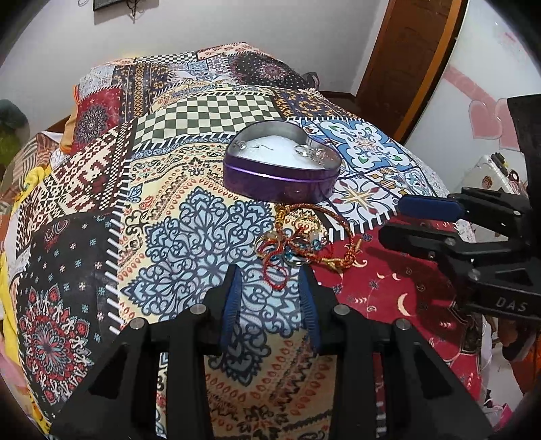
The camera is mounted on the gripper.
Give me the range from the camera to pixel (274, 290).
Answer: 0.122 metres
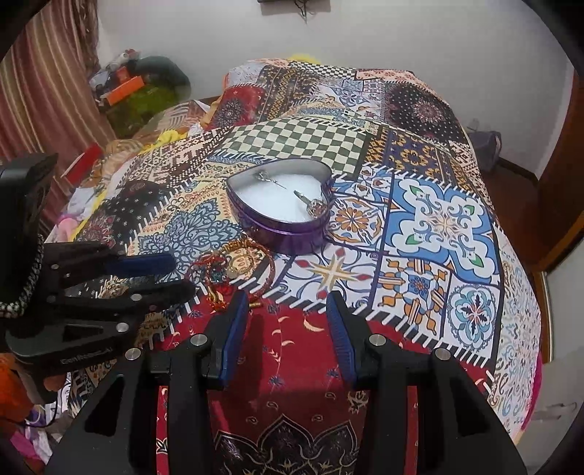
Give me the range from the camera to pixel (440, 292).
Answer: 0.139 metres
